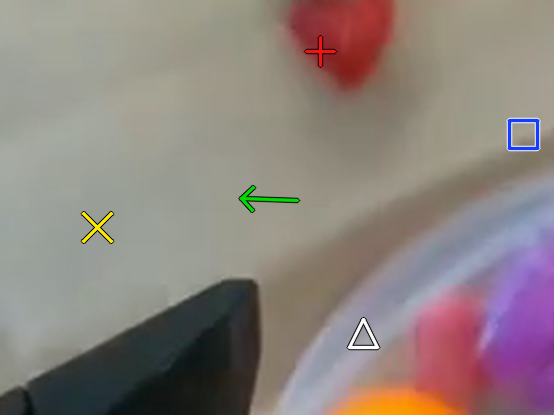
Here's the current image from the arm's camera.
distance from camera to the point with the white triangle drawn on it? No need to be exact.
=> 0.26 m
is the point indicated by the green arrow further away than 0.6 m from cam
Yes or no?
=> no
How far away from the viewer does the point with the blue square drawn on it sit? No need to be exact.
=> 0.25 m
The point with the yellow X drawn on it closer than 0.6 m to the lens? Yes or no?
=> yes
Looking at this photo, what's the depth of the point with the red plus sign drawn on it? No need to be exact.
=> 0.25 m
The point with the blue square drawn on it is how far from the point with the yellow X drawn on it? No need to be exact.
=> 0.13 m
